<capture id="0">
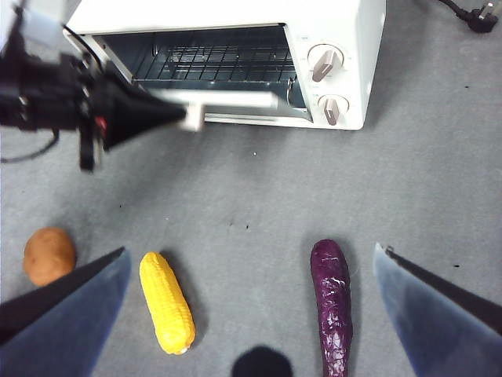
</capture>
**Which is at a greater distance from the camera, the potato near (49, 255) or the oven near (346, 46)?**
potato

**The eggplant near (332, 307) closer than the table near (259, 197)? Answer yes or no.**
Yes.

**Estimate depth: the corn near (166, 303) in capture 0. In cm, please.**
41.4

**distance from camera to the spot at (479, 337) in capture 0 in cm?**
7.9

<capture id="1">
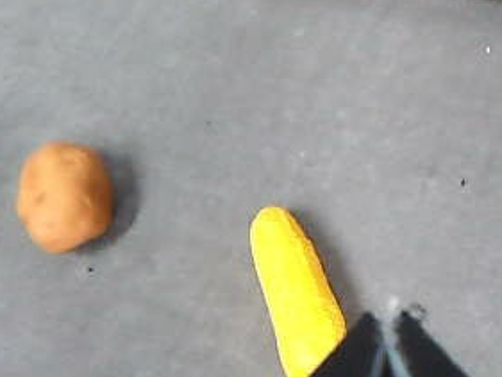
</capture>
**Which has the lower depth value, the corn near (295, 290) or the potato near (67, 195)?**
corn

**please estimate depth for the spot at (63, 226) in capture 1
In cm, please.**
59.2

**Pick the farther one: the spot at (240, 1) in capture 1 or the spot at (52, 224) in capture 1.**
spot at (240, 1) in capture 1

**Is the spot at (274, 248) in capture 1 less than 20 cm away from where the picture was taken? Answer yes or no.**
No.

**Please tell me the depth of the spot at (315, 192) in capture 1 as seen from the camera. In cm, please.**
57.9

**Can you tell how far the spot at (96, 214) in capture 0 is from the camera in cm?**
55.8

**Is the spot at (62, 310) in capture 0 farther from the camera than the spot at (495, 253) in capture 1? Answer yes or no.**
No.

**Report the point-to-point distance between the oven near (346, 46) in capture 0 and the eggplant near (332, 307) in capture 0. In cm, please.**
26.1

